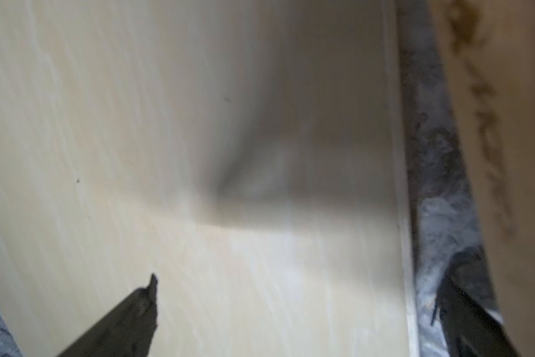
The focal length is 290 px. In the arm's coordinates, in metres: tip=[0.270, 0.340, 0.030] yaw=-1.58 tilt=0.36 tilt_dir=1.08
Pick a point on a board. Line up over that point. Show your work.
Board: pixel (150, 85)
Spot straight below the gripper: (319, 262)
Offset right in the image: about -0.070 m
Offset up in the image: about 0.062 m
Image right, in the arm's axes = (cos(yaw), sin(yaw)) = (cos(-1.58), sin(-1.58)) = (-0.009, -1.000)
Image up, in the arm's axes = (-sin(yaw), cos(yaw)) = (1.000, -0.009)
Move = offset right * image right + offset up * image up = -0.070 * (-0.009, -1.000) + 0.062 * (1.000, -0.009) = (0.063, 0.069) m
New position = tip + move = (0.270, 0.340) + (0.063, 0.069) = (0.333, 0.409) m
Length of the move = sqrt(0.063^2 + 0.069^2) = 0.093 m
Lined up already (within 0.02 m)? 0.093 >= 0.02, so no
